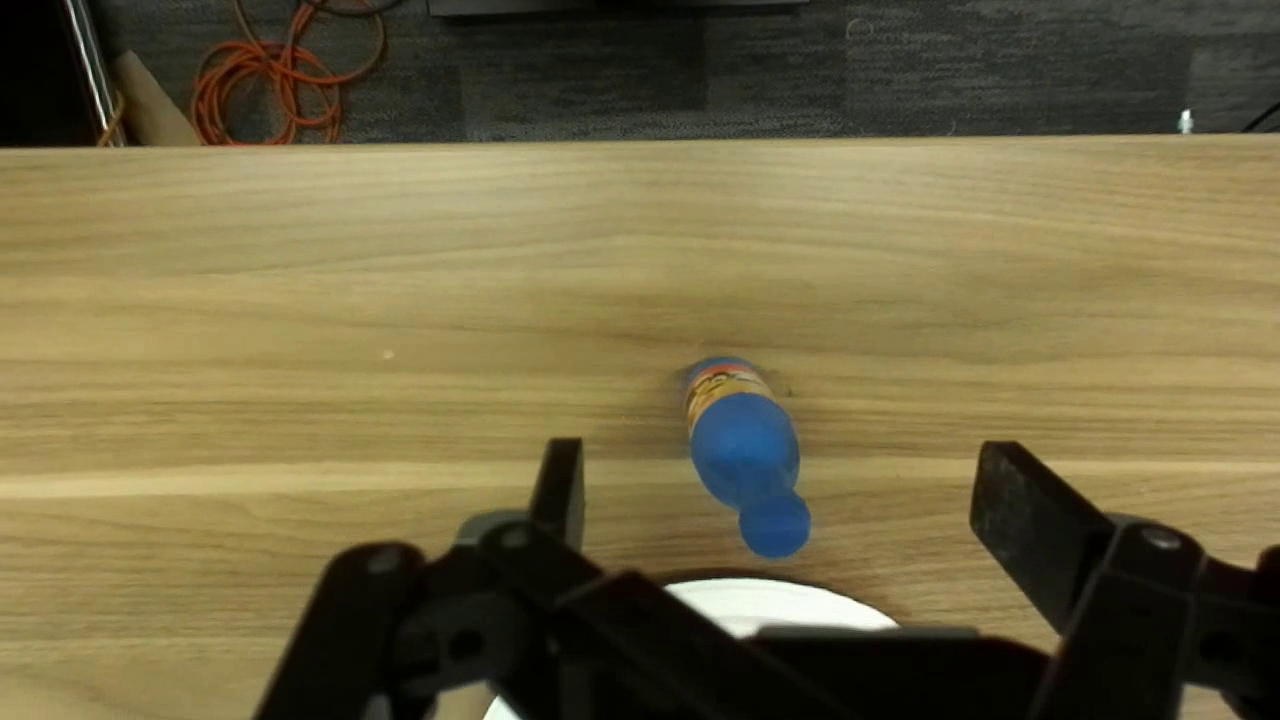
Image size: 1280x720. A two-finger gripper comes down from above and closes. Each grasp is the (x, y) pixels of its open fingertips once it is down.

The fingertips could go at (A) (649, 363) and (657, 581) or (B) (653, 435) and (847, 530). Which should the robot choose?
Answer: B

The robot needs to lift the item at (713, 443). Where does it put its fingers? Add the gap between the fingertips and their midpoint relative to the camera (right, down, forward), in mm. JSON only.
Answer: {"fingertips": [[683, 497], [820, 440]], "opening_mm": 41, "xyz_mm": [30, 29, 203]}

